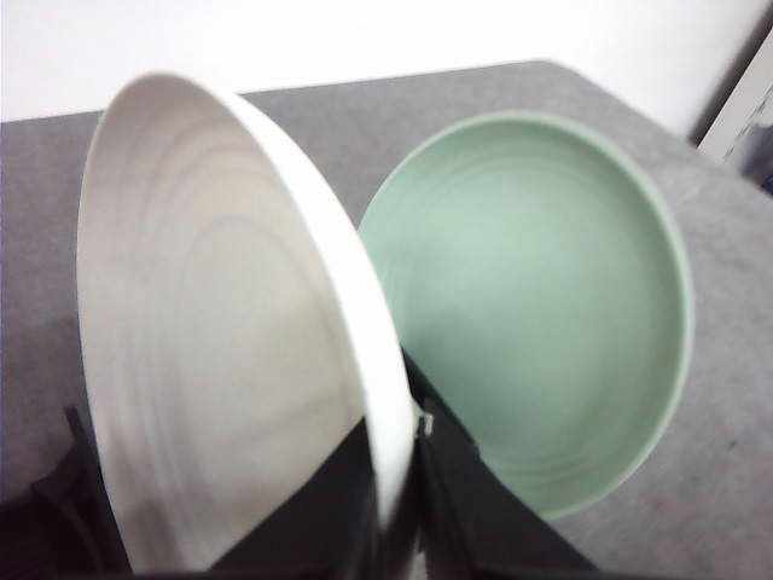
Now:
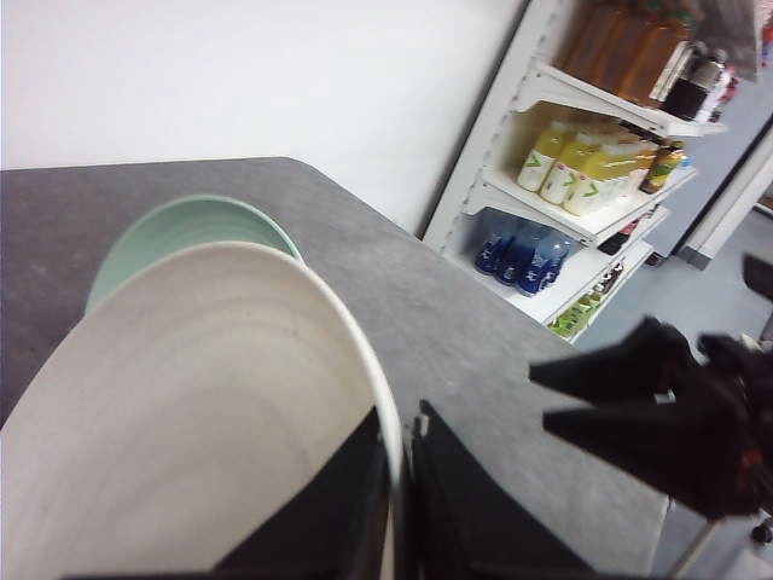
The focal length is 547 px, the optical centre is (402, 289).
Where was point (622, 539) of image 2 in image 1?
out of view
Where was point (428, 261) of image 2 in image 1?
[735, 195]
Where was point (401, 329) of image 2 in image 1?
[709, 294]
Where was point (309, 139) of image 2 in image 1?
[573, 35]
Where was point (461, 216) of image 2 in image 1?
[750, 129]
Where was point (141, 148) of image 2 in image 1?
[390, 58]
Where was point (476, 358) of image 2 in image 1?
out of view
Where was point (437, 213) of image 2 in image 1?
[715, 124]
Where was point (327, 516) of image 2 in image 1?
on the gripper
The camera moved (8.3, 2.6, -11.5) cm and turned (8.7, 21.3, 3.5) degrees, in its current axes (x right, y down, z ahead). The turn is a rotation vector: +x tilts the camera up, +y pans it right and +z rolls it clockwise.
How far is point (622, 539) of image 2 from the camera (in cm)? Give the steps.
In image 1: out of view, so can't triangulate
Depth by eye ≈ 52.9 cm
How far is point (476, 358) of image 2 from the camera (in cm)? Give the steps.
In image 1: out of view, so can't triangulate
Depth by eye ≈ 69.8 cm
